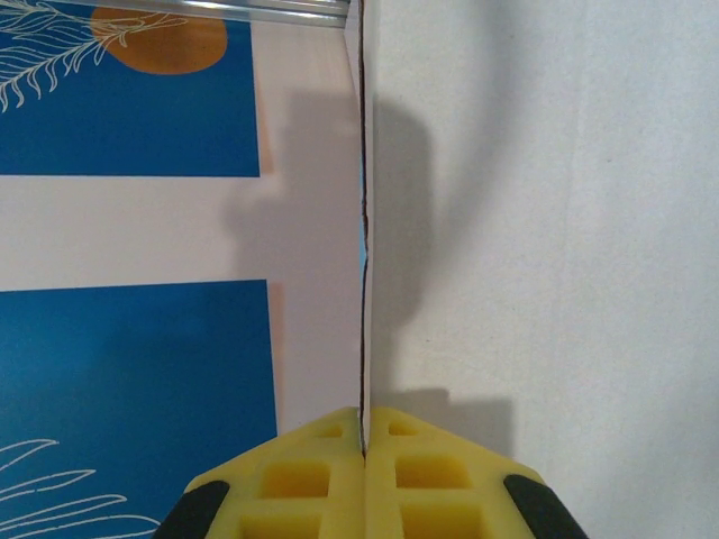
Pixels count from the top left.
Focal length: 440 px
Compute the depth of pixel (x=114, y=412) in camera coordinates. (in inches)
Its depth is about 14.8 inches.
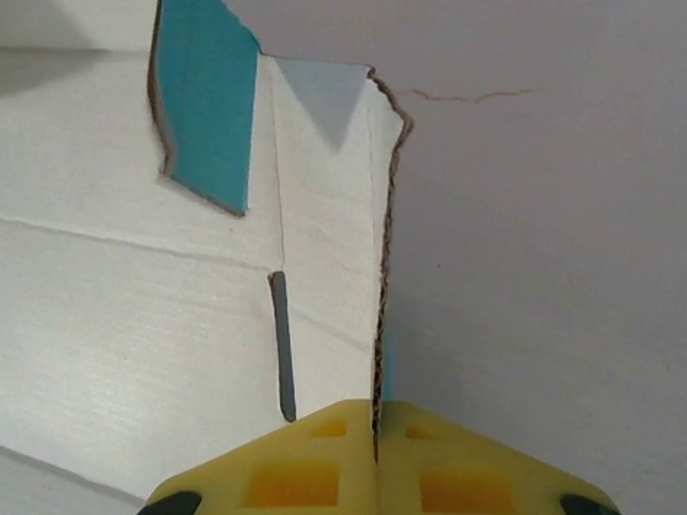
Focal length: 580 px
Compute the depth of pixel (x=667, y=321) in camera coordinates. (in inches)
Its depth is about 7.9 inches.
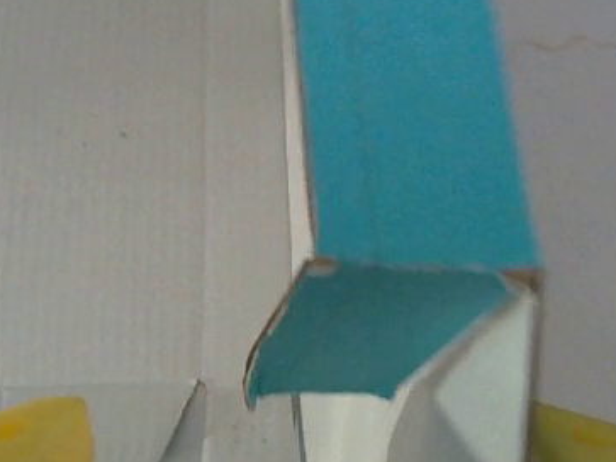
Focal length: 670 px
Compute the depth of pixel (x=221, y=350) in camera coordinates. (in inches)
Its depth is about 7.5 inches.
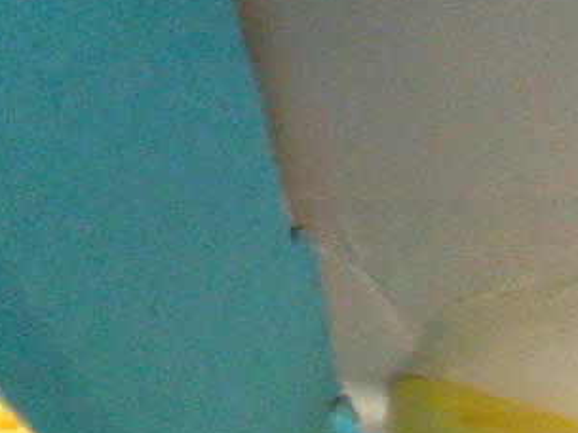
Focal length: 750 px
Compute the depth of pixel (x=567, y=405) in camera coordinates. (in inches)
Its depth is about 3.5 inches.
